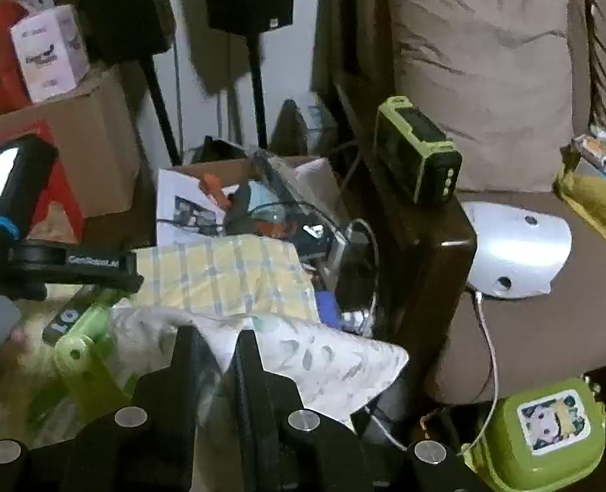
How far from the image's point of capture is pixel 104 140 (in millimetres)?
660

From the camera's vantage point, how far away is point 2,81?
537 mm

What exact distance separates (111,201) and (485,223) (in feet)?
2.245

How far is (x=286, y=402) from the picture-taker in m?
0.089

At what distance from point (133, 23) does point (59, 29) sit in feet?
0.462

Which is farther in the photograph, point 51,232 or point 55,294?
point 51,232

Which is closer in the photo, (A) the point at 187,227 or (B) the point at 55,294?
(B) the point at 55,294

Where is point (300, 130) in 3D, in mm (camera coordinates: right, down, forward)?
(1, -285, 997)

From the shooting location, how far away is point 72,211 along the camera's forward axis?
67.8 cm

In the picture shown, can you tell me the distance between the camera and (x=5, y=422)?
0.861 ft

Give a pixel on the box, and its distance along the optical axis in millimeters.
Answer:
(61, 198), 635 millimeters

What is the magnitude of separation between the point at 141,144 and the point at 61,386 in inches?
33.92

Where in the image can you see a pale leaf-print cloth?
(311, 356)

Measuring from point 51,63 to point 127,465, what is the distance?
2.458ft

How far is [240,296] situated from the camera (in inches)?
15.29

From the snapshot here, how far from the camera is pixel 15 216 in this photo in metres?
0.198

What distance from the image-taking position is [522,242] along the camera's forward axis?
0.580 metres

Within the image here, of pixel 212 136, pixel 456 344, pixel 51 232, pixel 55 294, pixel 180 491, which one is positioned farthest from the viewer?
pixel 212 136

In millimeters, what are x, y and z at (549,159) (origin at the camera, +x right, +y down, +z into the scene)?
(596, -191, 833)

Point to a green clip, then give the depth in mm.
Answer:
(84,356), 267 mm
